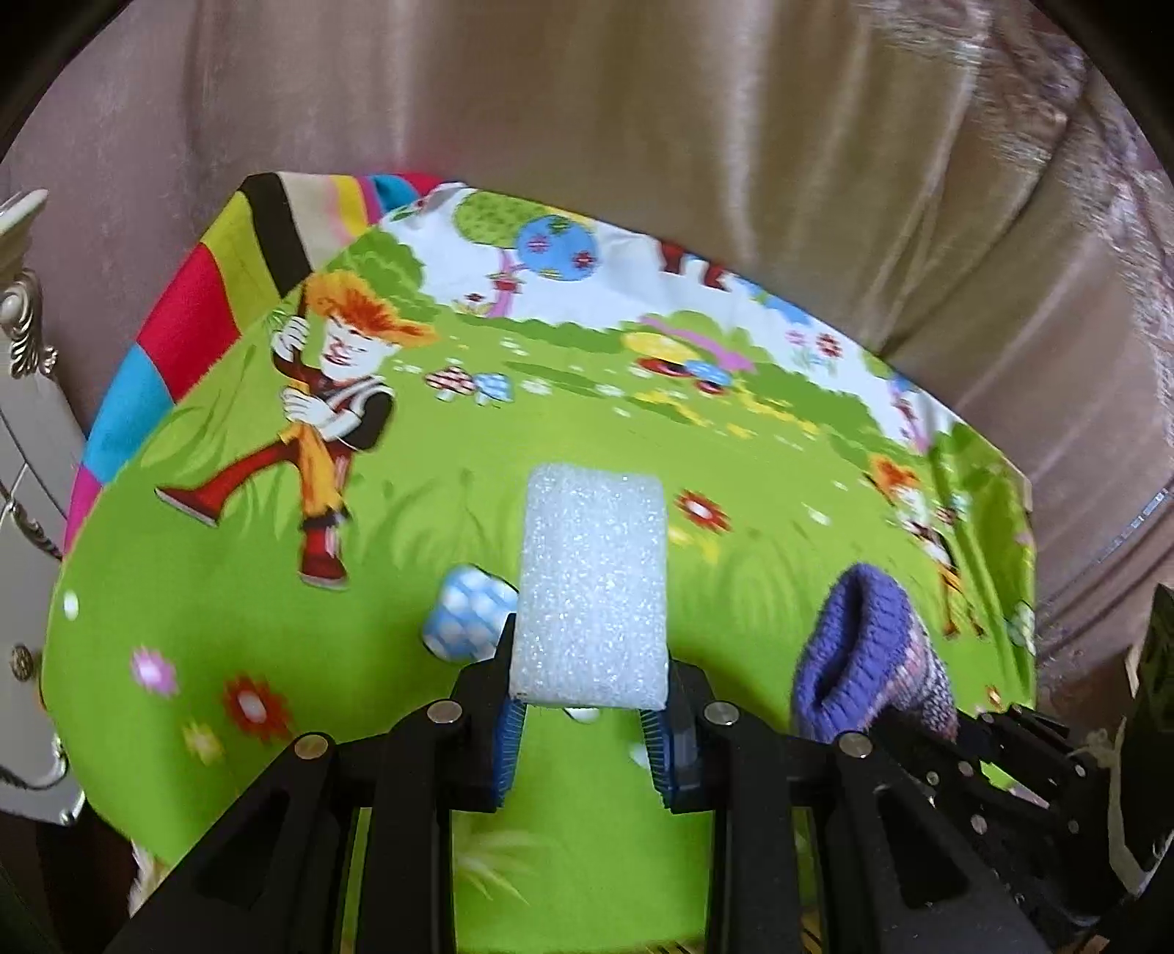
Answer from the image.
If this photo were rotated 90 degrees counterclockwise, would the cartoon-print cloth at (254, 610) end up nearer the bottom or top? bottom
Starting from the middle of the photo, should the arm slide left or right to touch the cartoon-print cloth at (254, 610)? left
